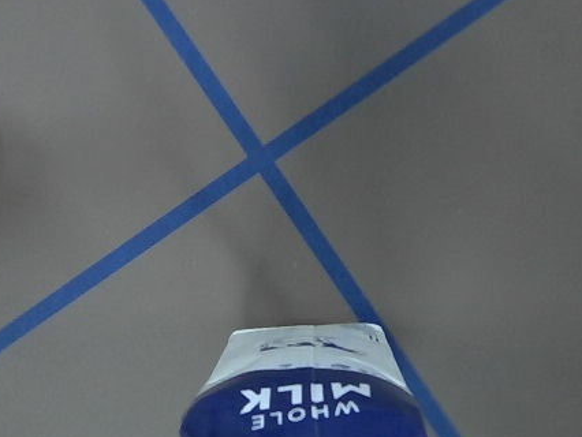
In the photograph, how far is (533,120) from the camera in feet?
1.079

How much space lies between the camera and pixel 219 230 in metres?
0.332

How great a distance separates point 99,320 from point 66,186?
0.073 metres

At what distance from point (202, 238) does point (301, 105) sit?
86 millimetres

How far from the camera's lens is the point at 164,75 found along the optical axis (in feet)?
1.093

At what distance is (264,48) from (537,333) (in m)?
0.203

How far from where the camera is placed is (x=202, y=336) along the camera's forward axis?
33.3 cm

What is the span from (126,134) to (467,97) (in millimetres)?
178

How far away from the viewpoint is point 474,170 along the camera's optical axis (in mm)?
330

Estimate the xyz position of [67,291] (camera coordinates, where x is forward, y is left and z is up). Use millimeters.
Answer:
(334, 119, -39)

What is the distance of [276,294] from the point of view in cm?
33.2

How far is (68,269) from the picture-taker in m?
0.334

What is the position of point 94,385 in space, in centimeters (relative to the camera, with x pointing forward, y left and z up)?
(33.4, 10.4, -8.9)

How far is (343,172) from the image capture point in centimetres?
33.1

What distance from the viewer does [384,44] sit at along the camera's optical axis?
0.331 metres

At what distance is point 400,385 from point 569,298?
133mm

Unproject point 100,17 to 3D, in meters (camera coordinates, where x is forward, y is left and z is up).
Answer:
(0.334, 0.101, 0.107)

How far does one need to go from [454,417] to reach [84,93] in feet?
0.843
